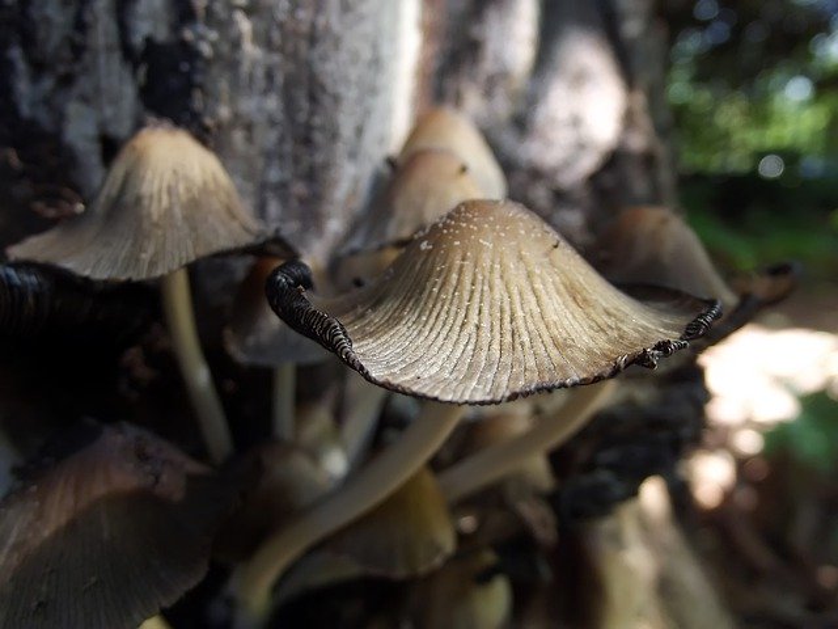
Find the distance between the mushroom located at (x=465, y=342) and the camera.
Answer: around 9.9 cm
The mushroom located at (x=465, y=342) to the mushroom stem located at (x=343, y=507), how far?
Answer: around 3.8 cm
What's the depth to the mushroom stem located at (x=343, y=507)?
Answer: around 12.9 cm
